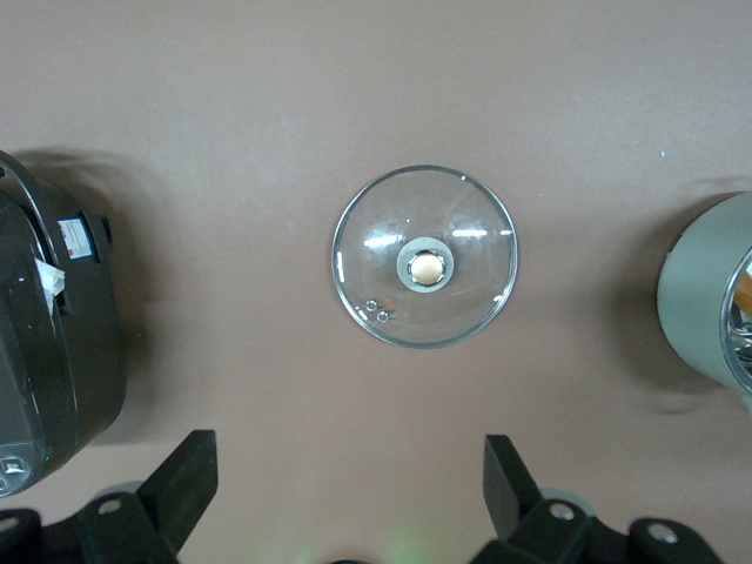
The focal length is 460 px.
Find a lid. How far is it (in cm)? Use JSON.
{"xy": [424, 253], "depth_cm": 54.3}
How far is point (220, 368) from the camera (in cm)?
64.2
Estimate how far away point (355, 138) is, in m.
0.570
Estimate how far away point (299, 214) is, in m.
0.592
